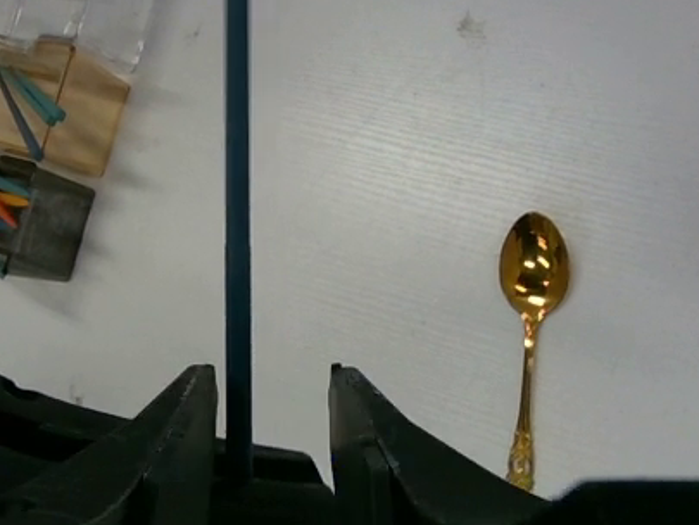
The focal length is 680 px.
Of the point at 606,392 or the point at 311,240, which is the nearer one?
the point at 606,392

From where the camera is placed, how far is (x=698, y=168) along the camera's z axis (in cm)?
34.9

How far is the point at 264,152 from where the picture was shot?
1.441ft

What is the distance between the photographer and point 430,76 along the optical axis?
0.407 meters

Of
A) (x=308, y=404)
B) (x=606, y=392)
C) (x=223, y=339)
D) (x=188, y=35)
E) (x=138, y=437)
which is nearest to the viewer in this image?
(x=138, y=437)

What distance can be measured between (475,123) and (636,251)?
0.109 meters

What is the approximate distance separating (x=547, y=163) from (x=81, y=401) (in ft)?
1.124

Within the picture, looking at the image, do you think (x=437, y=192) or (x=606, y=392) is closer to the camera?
(x=606, y=392)

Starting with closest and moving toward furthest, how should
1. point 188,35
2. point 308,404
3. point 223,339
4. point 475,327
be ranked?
point 475,327 < point 308,404 < point 223,339 < point 188,35

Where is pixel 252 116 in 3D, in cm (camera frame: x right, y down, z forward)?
(-6.4, -9.6, 44.6)

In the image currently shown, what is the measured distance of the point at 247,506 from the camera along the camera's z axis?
14.7cm

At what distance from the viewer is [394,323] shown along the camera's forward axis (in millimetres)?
391

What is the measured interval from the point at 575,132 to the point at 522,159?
1.16 inches

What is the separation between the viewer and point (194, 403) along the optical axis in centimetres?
11.4

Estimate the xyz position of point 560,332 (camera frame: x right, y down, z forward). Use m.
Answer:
(0.106, 0.036, 0.359)

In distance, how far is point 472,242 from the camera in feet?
1.255

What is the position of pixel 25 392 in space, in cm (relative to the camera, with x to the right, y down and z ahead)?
(-7.4, 3.0, 14.6)

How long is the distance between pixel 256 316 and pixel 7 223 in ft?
0.597

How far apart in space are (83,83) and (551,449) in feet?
1.197

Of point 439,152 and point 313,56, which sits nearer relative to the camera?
point 439,152

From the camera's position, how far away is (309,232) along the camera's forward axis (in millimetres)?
419

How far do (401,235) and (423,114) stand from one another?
7.2 centimetres

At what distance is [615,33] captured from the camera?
0.373 m
